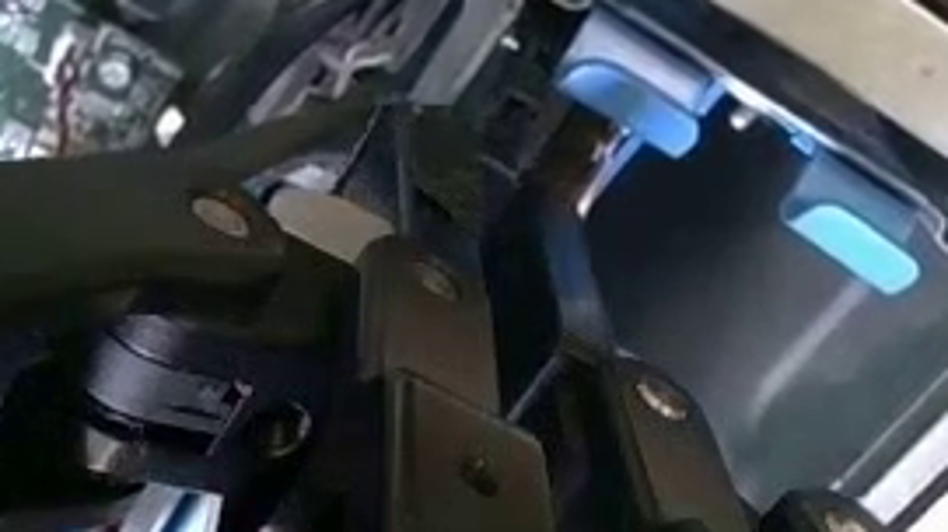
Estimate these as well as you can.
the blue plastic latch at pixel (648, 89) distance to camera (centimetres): 15
